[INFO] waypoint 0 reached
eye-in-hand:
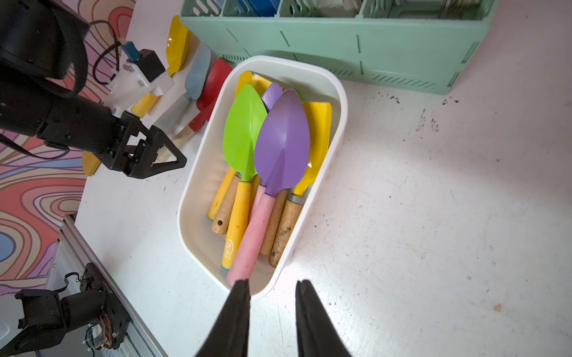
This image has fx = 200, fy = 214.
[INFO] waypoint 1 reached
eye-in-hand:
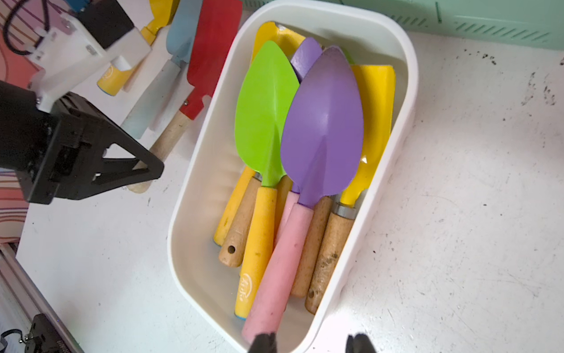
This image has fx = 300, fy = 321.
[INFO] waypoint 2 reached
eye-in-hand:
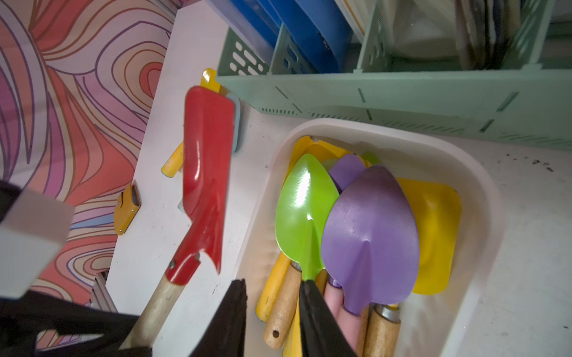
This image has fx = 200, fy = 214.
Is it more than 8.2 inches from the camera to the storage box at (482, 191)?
no

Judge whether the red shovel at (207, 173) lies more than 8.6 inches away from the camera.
no

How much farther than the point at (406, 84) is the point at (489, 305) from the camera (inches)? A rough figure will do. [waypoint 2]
about 1 inch

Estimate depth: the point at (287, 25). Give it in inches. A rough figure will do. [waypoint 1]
about 10 inches

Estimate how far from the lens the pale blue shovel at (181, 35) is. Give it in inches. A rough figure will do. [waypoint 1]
about 16 inches

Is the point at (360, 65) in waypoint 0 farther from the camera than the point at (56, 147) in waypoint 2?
no

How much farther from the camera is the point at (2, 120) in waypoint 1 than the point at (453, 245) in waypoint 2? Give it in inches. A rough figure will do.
4 inches

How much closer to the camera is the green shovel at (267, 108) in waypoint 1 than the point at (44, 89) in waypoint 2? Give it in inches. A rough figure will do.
6 inches

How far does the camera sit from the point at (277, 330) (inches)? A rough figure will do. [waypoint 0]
about 10 inches

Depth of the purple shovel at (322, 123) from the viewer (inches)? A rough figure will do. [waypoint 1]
about 9 inches

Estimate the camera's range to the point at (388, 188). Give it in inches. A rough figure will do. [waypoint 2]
about 6 inches

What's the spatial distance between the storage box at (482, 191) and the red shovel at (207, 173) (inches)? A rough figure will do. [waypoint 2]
about 6 inches

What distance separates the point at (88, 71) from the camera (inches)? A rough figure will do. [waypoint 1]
about 10 inches

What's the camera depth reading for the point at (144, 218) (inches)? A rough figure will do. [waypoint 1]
about 16 inches

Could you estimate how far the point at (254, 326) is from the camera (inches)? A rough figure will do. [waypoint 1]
about 9 inches

